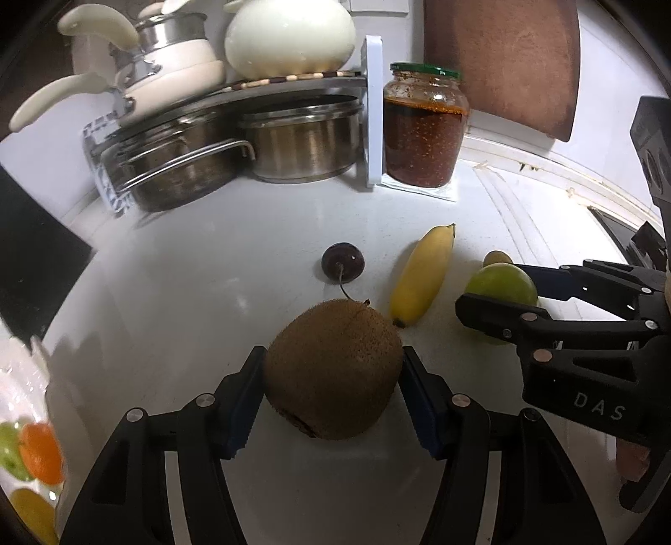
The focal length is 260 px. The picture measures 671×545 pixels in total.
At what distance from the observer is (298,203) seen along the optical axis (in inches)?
10.22

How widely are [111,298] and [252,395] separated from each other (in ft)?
0.70

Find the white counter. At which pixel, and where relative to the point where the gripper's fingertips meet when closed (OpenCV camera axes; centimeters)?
(209, 260), offset (-10.7, -5.6, 7.6)

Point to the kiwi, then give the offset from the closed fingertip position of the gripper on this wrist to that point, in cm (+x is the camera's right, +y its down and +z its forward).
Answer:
(333, 369), offset (0.0, -0.6, -4.6)

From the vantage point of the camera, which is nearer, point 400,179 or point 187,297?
point 187,297

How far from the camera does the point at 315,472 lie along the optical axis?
0.326ft

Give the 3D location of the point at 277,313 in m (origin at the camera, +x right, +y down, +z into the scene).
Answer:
(-0.036, 0.019, 0.166)

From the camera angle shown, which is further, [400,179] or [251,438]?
[400,179]

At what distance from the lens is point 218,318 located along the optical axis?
0.17 m

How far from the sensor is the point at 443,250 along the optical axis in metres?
0.16

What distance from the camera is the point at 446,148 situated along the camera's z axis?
23.3cm

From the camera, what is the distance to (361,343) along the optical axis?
9.2 cm

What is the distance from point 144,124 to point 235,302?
0.25 metres

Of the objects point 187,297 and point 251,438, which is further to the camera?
point 187,297

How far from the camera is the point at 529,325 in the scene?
78 mm

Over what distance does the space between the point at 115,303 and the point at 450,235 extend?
294 mm

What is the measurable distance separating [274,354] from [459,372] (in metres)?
0.10

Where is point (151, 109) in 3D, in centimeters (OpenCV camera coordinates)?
(-21.1, -20.4, 19.1)

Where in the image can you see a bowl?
(25,377)

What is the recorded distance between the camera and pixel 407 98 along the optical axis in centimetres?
20.0
